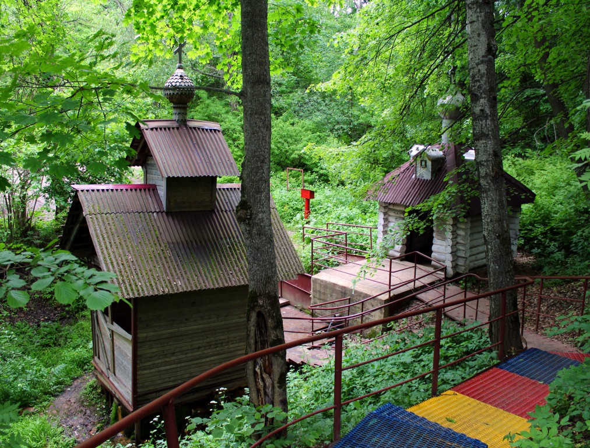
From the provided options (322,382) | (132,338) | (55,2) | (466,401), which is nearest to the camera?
(466,401)

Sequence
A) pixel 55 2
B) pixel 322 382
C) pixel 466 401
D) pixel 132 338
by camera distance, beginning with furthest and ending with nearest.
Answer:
pixel 55 2, pixel 132 338, pixel 322 382, pixel 466 401

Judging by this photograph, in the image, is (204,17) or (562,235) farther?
(562,235)

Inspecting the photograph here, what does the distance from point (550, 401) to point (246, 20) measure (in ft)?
16.0

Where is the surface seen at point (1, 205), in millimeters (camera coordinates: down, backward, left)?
(-716, -17766, 11086)

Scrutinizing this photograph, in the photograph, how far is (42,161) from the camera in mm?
4715

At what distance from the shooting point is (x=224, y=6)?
7.86 meters

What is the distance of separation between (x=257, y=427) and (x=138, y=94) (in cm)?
353

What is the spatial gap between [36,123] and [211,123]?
20.9 feet

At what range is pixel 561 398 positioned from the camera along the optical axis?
14.5ft

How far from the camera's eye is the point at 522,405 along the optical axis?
486cm

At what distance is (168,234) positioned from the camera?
9.55 metres

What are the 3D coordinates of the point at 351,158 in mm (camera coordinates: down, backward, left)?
(-1501, -10766, -1301)

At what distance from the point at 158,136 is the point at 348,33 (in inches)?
215

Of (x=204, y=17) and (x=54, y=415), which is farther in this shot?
(x=54, y=415)

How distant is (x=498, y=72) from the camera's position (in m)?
14.6

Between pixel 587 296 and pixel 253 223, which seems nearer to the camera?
pixel 253 223

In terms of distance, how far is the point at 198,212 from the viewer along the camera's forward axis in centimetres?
1014

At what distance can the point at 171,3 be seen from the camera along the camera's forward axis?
7.76 meters

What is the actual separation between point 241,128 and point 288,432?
25971 millimetres

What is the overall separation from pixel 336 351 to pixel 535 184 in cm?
1702

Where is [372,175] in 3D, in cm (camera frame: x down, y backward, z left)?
(-111, -1089, -180)

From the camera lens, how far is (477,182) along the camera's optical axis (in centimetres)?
1088
